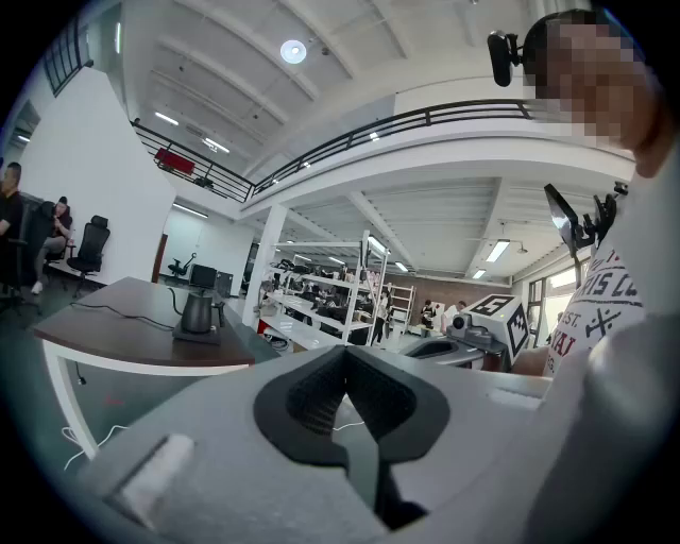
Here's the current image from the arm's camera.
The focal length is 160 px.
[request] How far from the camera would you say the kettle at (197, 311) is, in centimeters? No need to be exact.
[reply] 46 centimeters
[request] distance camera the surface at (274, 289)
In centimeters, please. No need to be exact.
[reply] 250 centimeters
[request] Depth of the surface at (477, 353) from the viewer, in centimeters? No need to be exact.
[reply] 14 centimeters
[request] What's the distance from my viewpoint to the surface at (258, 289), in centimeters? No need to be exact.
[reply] 244 centimeters
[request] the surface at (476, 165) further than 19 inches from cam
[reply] yes
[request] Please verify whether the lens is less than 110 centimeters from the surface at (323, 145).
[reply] no
